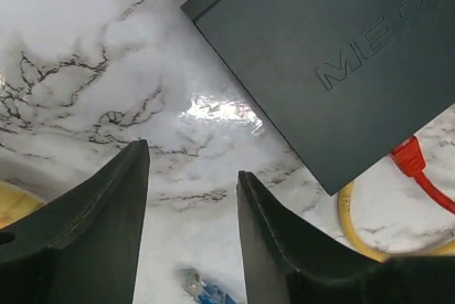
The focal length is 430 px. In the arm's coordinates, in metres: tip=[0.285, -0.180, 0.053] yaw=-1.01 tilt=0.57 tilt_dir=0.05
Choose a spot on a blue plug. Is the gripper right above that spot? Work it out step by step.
Blue plug: at (210, 296)
Spot straight below the gripper: (165, 140)
Error right in the image: about 0.018 m
Error up in the image: about -0.084 m
Image right, in the arm's axes = (cos(yaw), sin(yaw)) = (cos(-1.01), sin(-1.01)) = (0.532, -0.847)
Image up, in the arm's axes = (-sin(yaw), cos(yaw)) = (0.847, 0.532)
Move = error right * image right + error up * image up = 0.018 * (0.532, -0.847) + (-0.084) * (0.847, 0.532) = (-0.062, -0.060) m
New position = tip + move = (0.285, -0.180) + (-0.062, -0.060) = (0.223, -0.240) m
Length of the move = sqrt((-0.062)^2 + (-0.060)^2) = 0.086 m
Lined up (within 0.02 m)? 0.086 >= 0.02, so no
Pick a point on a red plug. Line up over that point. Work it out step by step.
Red plug: at (406, 155)
Spot straight below the gripper: (165, 140)
Error right in the image: about 0.111 m
Error up in the image: about -0.014 m
Image right, in the arm's axes = (cos(yaw), sin(yaw)) = (cos(-1.01), sin(-1.01)) = (0.532, -0.847)
Image up, in the arm's axes = (-sin(yaw), cos(yaw)) = (0.847, 0.532)
Move = error right * image right + error up * image up = 0.111 * (0.532, -0.847) + (-0.014) * (0.847, 0.532) = (0.047, -0.101) m
New position = tip + move = (0.285, -0.180) + (0.047, -0.101) = (0.332, -0.281) m
Length of the move = sqrt(0.047^2 + (-0.101)^2) = 0.111 m
Already lined up (within 0.02 m)? 0.111 >= 0.02, so no
